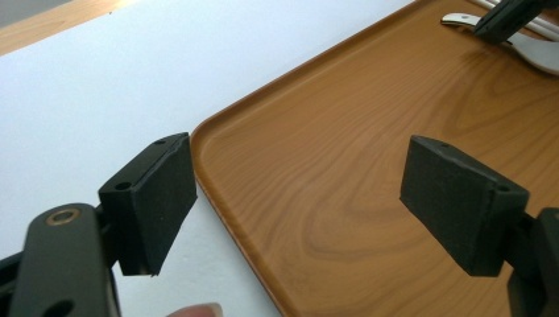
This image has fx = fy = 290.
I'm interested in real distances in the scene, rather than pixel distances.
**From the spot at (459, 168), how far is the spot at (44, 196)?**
Approximately 27.4 cm

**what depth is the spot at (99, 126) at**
Approximately 25.2 cm

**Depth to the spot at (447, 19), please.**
Approximately 28.5 cm

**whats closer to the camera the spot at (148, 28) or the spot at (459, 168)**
The spot at (459, 168)

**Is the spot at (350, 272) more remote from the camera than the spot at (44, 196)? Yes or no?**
No

